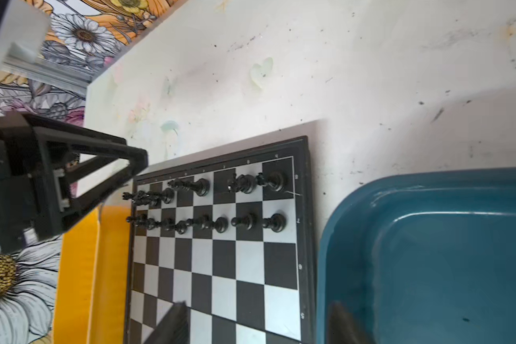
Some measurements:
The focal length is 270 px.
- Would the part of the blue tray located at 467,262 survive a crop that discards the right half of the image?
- No
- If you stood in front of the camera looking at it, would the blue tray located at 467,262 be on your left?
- Yes
